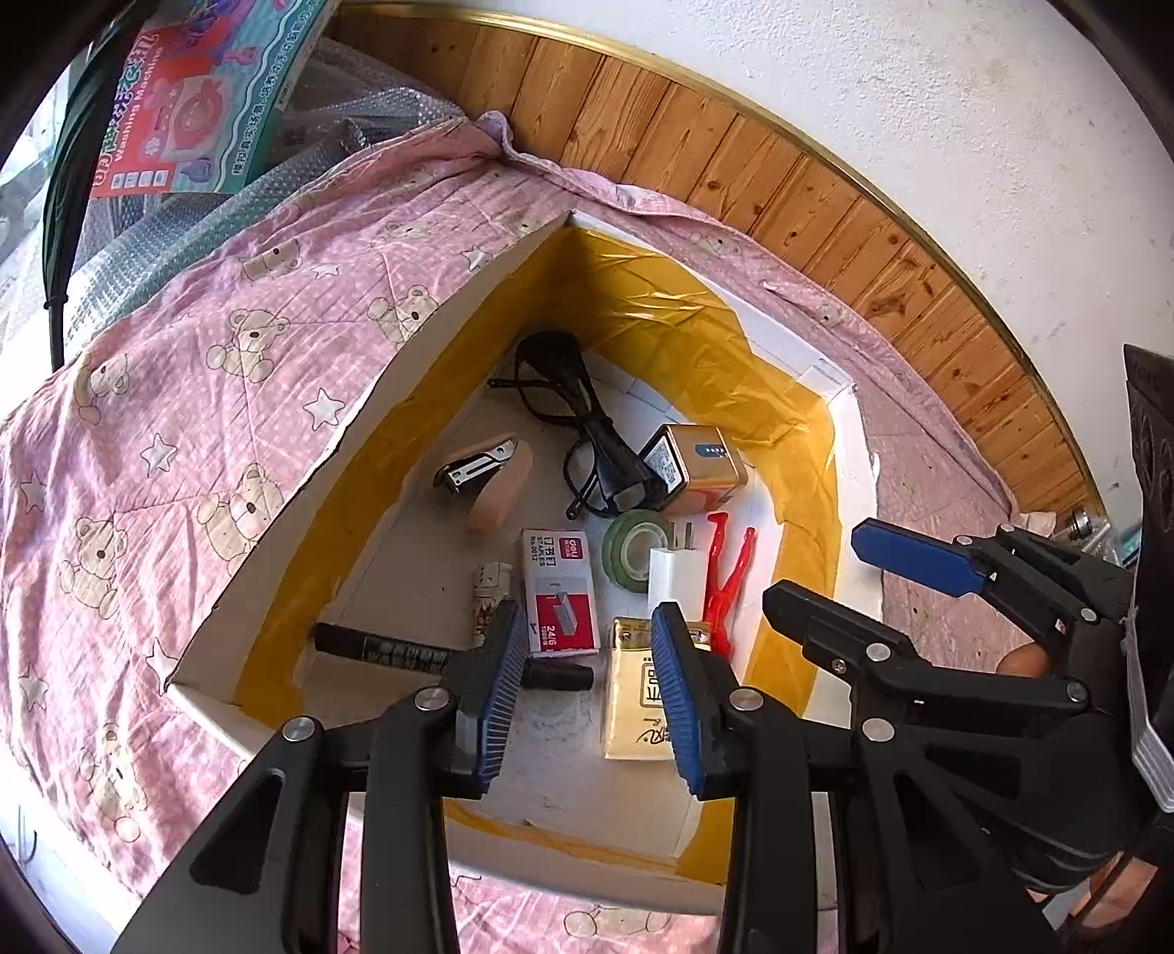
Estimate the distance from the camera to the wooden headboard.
The estimated depth of the wooden headboard from the camera is 41.7 cm.
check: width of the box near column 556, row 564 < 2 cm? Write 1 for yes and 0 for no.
0
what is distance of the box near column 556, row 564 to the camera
The box near column 556, row 564 is at a depth of 23.7 cm.
